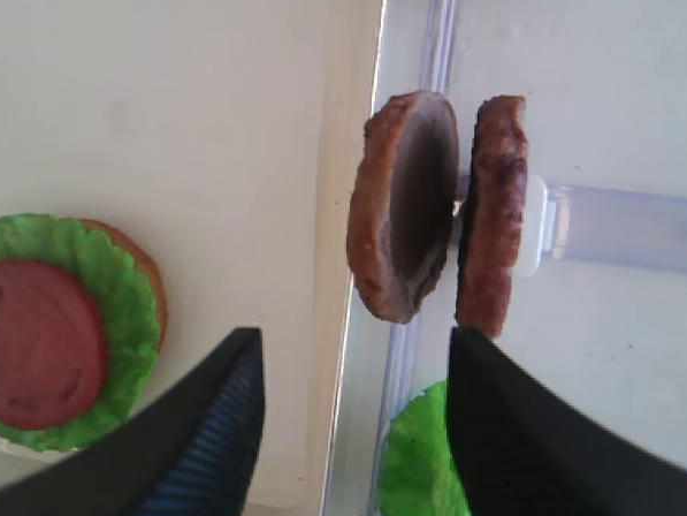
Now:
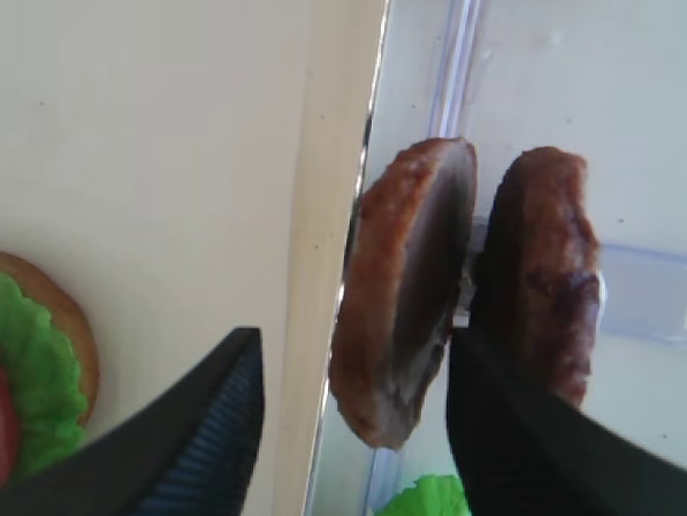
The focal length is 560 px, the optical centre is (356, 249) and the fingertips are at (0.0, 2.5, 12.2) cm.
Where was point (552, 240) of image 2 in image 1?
[494, 139]
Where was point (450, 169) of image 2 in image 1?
[430, 112]
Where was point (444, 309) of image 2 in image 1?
[435, 234]
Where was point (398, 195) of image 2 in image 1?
[389, 118]
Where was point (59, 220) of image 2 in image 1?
[137, 192]
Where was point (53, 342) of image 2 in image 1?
[135, 281]
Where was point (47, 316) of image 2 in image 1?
[131, 260]
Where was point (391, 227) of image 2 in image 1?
[385, 137]
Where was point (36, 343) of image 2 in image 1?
[122, 282]
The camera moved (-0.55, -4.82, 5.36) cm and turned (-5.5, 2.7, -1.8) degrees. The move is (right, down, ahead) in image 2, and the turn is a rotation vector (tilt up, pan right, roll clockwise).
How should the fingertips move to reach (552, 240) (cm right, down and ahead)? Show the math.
Match in image 1: (494, 139)
Lens distortion: small
With the camera's turn undone = (494, 139) rotated by (5.5, -2.7, 1.8) degrees = (473, 88)
Disparity in y = 88 - 240 = -152 px
Pixels from centre = 88 - 249 = -161 px
Depth = (focal length · move down - pixels from centre · move ahead) / disparity = (560 · (-4.82) - (-161) · 5.36) / (-152) = (-2699.2 - (-862.96)) / (-152) = -1836.24 / (-152) = 12.1 cm
Right of the camera = (x - centre x) · depth / focal length = (552 - 356) · 12.1 / 560 = 4.2 cm
Down from the camera = (y - centre y) · depth / focal length = (240 - 249) · 12.1 / 560 = -0.2 cm
From the fingertips = (right, down, depth) - fingertips = (4.2, -0.2, 12.1) - (0.0, 2.5, 12.2) = (4.2, -2.7, -0.1) cm
If I closed now, would that point be between the fingertips? no
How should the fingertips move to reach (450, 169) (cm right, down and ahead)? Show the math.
Match in image 1: (430, 112)
Lens distortion: small
With the camera's turn undone = (430, 112) rotated by (5.5, -2.7, 1.8) degrees = (410, 56)
Disparity in y = 56 - 169 = -113 px
Pixels from centre = 56 - 249 = -193 px
Depth = (focal length · move down - pixels from centre · move ahead) / disparity = (560 · (-4.82) - (-193) · 5.36) / (-113) = (-2699.2 - (-1034.48)) / (-113) = -1664.72 / (-113) = 14.7 cm
Right of the camera = (x - centre x) · depth / focal length = (450 - 356) · 14.7 / 560 = 2.5 cm
Down from the camera = (y - centre y) · depth / focal length = (169 - 249) · 14.7 / 560 = -2.1 cm
From the fingertips = (right, down, depth) - fingertips = (2.5, -2.1, 14.7) - (0.0, 2.5, 12.2) = (2.5, -4.6, 2.5) cm
If I closed now, would that point be between the fingertips? no
